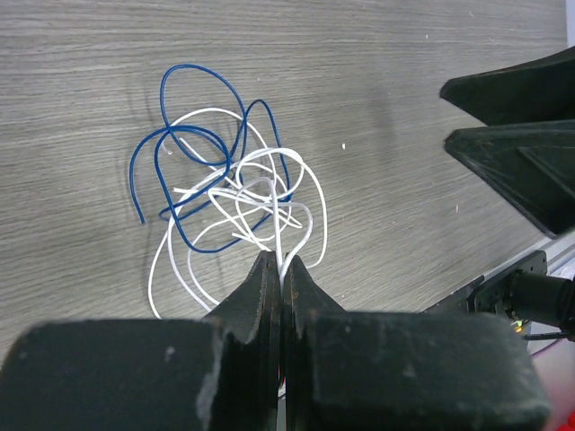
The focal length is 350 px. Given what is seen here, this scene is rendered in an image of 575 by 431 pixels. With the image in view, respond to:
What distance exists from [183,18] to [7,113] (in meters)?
0.12

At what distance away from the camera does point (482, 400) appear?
3.0cm

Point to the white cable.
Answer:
[305, 235]

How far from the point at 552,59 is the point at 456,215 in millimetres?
206

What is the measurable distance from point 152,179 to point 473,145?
19.1 centimetres

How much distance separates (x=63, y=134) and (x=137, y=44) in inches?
2.87

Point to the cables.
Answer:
[225,193]

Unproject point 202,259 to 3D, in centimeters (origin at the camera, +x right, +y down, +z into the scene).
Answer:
(-6.0, 2.9, 24.7)

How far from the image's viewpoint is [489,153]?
187 mm

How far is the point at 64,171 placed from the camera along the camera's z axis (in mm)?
201

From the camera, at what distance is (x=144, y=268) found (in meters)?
0.23

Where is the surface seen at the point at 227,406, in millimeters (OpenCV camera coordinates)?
(-7, 22, 41)

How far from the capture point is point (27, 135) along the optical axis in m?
0.19

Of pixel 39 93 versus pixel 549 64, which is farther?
pixel 549 64

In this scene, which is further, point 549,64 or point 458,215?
point 458,215

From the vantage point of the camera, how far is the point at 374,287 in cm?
34.0

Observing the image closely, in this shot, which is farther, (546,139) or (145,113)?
(145,113)

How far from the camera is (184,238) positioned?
0.763 ft

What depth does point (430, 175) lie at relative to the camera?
0.38 m

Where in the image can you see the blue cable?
(193, 144)

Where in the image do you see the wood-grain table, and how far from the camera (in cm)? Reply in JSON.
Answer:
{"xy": [431, 54], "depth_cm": 37.7}
